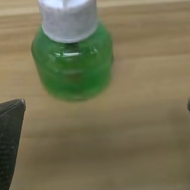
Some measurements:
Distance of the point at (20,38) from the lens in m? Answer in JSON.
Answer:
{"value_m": 0.172}
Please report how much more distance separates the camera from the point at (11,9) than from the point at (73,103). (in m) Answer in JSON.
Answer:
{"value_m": 0.061}
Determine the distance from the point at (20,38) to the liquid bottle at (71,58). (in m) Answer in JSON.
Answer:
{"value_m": 0.075}
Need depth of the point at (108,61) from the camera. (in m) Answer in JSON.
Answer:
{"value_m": 0.127}
